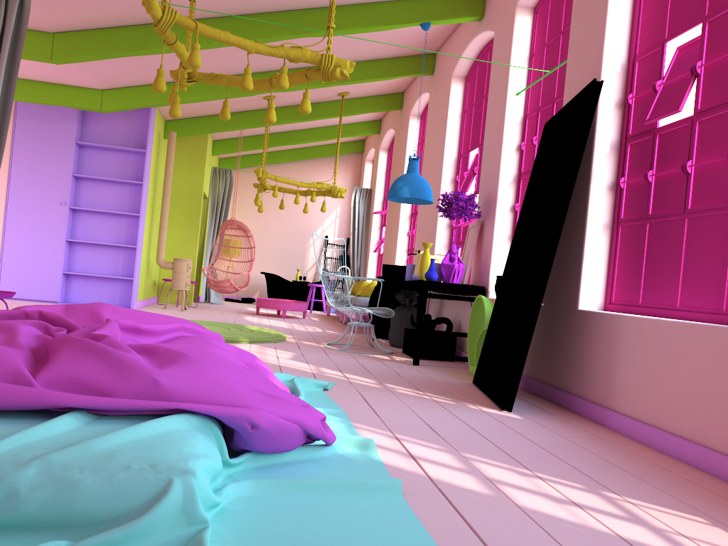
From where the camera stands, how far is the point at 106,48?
21.1 feet

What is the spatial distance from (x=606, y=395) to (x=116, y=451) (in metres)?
3.13

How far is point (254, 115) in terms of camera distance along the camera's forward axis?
10.7 meters

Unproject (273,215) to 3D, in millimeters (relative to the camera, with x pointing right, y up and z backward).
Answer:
(-2145, 1543, -14916)

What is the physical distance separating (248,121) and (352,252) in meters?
3.85

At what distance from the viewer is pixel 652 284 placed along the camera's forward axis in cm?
397

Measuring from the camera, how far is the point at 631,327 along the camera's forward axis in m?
3.77

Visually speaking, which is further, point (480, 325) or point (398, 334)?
point (398, 334)

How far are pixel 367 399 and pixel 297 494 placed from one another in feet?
6.27

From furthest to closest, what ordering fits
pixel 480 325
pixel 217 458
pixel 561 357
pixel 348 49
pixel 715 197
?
pixel 348 49 → pixel 480 325 → pixel 561 357 → pixel 715 197 → pixel 217 458

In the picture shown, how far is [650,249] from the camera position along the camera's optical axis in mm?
4023

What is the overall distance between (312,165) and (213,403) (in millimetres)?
13268

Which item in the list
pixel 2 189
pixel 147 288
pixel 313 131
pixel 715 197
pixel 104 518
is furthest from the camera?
pixel 313 131

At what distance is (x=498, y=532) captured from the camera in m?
1.99

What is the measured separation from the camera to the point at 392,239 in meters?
10.8

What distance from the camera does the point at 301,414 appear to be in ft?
8.05

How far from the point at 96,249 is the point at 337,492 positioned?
26.9 feet

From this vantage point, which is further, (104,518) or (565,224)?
(565,224)

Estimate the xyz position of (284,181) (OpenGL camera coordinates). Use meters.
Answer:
(-1.28, 1.59, -10.15)

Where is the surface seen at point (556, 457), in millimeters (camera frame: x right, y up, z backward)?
(923, -850, -3025)

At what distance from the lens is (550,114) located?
565 cm

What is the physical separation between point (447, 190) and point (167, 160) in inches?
182

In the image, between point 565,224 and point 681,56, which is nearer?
point 681,56
